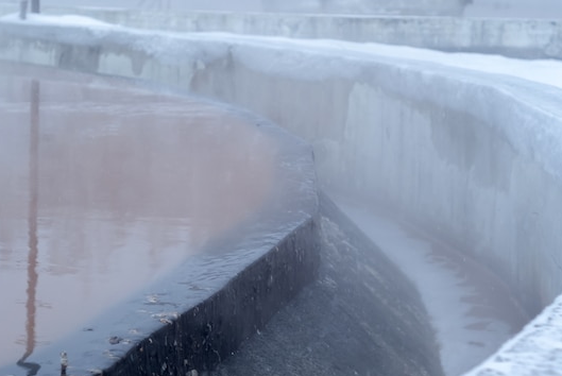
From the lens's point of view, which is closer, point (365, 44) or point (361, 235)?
point (361, 235)

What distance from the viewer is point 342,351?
16.0 feet

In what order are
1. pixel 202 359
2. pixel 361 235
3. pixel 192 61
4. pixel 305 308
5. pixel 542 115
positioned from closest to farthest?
pixel 202 359
pixel 305 308
pixel 542 115
pixel 361 235
pixel 192 61

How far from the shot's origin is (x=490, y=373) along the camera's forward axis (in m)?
1.71

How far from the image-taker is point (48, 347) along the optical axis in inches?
133

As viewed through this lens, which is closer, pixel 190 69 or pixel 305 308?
pixel 305 308

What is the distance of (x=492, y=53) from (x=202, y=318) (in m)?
10.6

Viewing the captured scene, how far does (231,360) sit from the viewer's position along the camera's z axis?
13.3 feet

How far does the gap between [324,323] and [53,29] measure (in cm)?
949

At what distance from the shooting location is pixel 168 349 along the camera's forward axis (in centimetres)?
355

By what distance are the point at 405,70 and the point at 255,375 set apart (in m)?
6.05

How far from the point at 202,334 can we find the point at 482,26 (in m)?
10.7

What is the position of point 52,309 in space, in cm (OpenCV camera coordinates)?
(-78, 41, 379)

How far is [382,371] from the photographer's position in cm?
506

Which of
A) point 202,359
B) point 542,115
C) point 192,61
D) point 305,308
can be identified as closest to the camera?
point 202,359

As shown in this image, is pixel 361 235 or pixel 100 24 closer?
pixel 361 235

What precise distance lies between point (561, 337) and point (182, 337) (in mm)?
1917

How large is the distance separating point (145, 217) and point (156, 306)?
61.6 inches

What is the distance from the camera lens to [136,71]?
41.7 ft

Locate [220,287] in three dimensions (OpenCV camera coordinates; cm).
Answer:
(-22, 36, 399)

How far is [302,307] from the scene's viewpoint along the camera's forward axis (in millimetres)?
5001

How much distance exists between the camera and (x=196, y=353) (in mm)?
3742

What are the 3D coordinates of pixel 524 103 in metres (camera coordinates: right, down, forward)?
(1.53, -0.53, 7.00)
